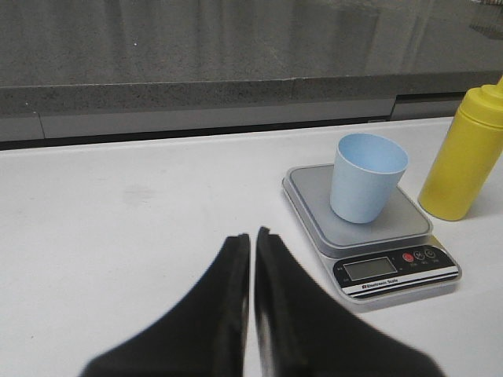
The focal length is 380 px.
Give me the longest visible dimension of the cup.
10.0 centimetres
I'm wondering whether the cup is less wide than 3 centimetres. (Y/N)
N
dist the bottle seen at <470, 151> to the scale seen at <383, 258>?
17.0 centimetres
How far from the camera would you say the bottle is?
46.0 centimetres
